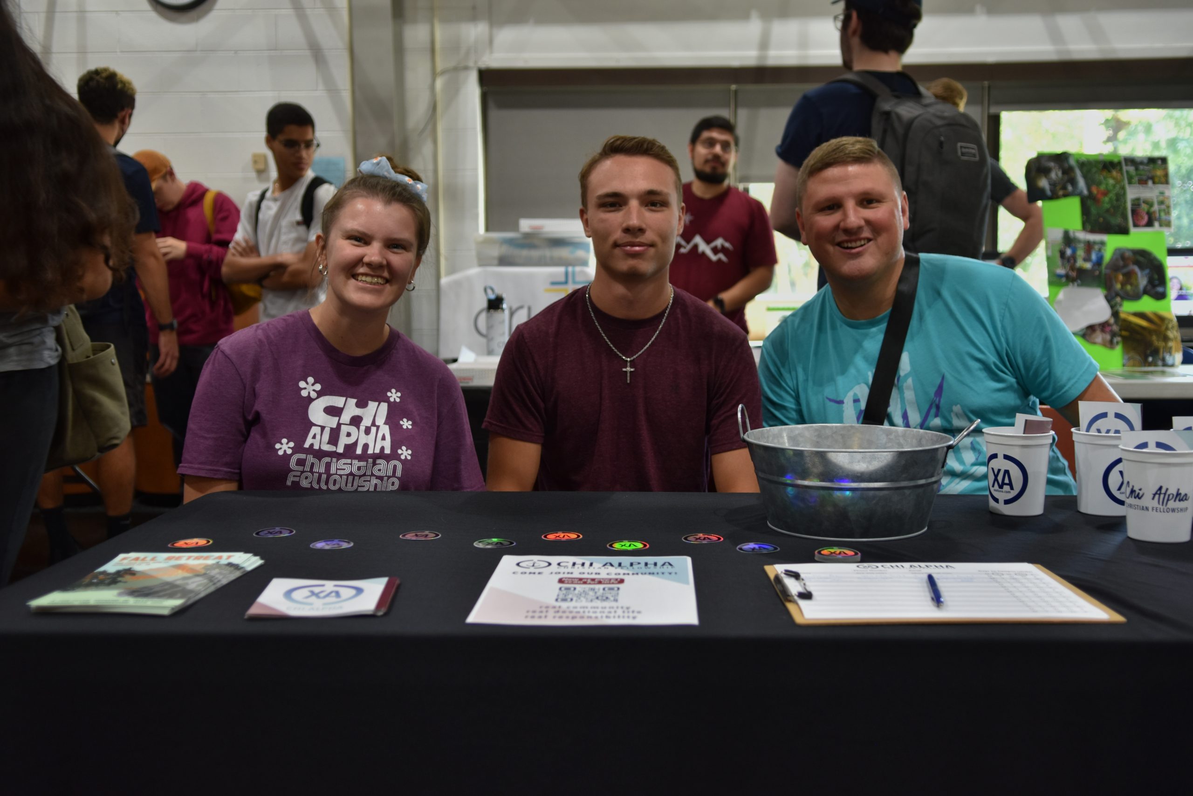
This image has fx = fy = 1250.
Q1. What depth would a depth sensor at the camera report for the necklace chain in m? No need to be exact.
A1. around 2.1 metres

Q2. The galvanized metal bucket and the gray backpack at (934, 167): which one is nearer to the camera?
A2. the galvanized metal bucket

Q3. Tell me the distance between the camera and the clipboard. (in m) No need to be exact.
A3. around 1.2 metres

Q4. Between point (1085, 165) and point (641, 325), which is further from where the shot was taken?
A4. point (1085, 165)

